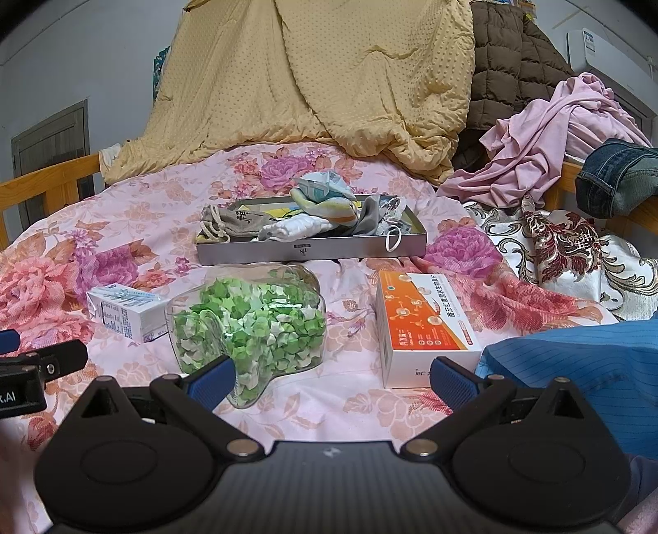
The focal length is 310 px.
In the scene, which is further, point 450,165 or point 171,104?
point 171,104

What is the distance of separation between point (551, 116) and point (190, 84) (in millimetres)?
1177

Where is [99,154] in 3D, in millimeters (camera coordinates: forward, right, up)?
(606, -653, 367)

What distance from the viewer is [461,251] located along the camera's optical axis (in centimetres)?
41.3

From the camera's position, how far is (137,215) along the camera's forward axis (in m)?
0.46

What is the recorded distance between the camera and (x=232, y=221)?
45.3 centimetres

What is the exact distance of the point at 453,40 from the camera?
1.922 feet

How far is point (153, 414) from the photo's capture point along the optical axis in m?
0.07

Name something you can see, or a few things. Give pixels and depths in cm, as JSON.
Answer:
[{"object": "white folded cloth", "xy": [300, 228], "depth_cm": 39.1}, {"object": "grey tray", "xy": [312, 249], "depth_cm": 43.0}, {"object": "yellow quilt", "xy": [312, 82], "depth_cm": 81.3}, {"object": "drawstring pouch", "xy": [234, 222], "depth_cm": 45.4}]

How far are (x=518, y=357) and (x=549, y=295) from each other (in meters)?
0.15

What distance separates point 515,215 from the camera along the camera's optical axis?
48.3 centimetres

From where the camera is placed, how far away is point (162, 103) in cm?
90.1

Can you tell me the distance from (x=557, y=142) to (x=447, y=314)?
1.540 ft

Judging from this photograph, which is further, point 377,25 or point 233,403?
point 377,25

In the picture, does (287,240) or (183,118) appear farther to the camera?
(183,118)

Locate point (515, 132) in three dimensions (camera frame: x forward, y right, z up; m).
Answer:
(0.495, 0.379, 0.319)

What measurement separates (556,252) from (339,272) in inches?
11.32

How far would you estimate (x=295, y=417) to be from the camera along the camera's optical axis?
0.692 ft
